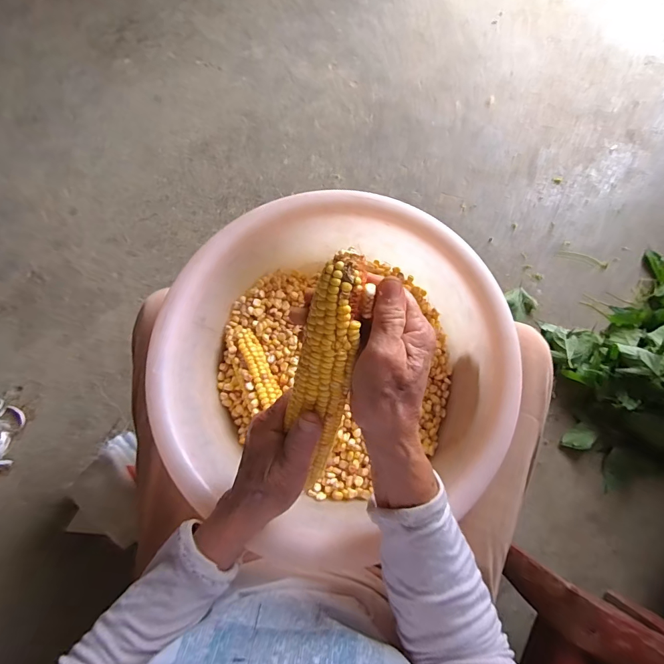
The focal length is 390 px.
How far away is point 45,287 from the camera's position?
33.93 inches

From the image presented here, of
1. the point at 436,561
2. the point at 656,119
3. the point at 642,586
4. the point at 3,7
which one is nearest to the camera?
the point at 436,561

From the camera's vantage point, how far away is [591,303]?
2.652ft

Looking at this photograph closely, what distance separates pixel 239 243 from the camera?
0.43m

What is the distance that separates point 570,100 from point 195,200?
976 mm

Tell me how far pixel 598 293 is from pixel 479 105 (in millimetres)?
544

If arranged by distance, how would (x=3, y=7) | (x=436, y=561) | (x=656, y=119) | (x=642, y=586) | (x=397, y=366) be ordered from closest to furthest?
(x=397, y=366)
(x=436, y=561)
(x=642, y=586)
(x=656, y=119)
(x=3, y=7)

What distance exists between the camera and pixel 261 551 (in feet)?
1.22

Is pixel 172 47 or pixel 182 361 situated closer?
pixel 182 361

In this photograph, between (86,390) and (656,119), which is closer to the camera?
(86,390)

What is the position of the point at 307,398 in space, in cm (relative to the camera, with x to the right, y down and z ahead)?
(-1.6, 4.7, 29.0)

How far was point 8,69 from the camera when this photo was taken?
0.96 m

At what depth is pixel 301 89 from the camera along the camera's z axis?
0.95 m

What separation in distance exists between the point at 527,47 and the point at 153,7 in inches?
40.17

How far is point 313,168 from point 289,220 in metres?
0.52

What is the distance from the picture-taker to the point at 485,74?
3.095 ft

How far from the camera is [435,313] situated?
49.0cm

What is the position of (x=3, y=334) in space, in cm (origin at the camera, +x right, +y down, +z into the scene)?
(-66.9, -0.1, 84.0)

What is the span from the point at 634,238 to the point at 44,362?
4.293 feet

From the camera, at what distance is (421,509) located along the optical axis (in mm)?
277

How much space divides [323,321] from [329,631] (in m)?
0.25

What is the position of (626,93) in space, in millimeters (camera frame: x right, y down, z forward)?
(777, -628, 936)

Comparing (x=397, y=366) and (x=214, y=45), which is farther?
(x=214, y=45)
